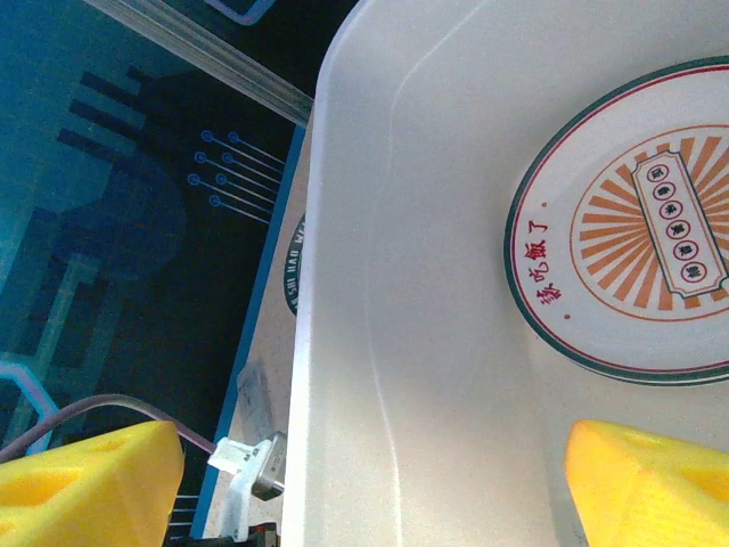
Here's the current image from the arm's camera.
remaining TCP advance to the plastic bin at x=399, y=286 (millimeters):
130
fingertip distance (the binned plate at x=638, y=228) (millimeters):
227
required lateral move for the plastic bin at x=399, y=286:
right
